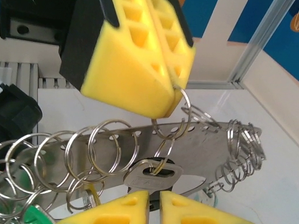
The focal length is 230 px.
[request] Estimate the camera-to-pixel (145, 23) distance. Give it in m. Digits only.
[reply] 0.097
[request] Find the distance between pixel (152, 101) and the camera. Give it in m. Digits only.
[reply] 0.090
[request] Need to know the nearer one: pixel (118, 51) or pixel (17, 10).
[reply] pixel (118, 51)
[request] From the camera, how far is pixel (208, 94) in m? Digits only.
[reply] 0.753
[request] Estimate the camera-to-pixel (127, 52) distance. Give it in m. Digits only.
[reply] 0.083
